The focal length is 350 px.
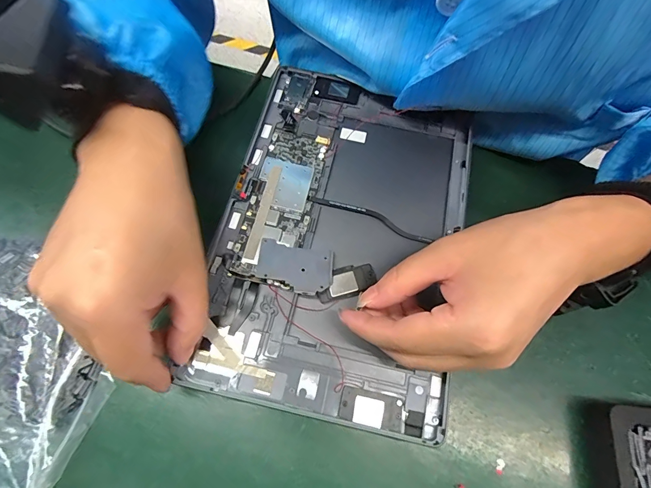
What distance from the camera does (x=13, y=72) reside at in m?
0.15

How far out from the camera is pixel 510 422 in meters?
0.23

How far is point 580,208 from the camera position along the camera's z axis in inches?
7.27

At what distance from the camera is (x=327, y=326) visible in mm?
233

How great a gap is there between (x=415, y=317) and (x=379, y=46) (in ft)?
0.64

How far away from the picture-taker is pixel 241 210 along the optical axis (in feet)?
0.82

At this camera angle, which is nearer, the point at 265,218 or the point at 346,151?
the point at 265,218

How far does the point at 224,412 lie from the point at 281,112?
224mm

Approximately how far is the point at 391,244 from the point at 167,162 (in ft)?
0.49

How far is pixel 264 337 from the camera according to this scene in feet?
0.72

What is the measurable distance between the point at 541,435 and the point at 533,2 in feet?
0.83

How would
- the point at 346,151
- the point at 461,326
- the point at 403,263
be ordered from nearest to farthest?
the point at 461,326 < the point at 403,263 < the point at 346,151

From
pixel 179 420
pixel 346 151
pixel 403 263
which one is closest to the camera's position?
pixel 403 263

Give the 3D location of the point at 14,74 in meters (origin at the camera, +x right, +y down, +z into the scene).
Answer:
(-0.130, -0.070, 0.147)

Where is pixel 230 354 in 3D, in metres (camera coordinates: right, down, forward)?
(-0.058, 0.068, 0.216)

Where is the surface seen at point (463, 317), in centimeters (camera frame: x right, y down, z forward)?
(6.3, 3.3, 16.1)

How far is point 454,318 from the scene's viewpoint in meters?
0.16

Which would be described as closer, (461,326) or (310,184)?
(461,326)

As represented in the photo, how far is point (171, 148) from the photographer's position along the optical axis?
0.19 m

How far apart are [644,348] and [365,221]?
0.717 feet

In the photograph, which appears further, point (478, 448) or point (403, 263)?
point (478, 448)

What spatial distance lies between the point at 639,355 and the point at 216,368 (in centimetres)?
29.0

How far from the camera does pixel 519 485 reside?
0.22 meters
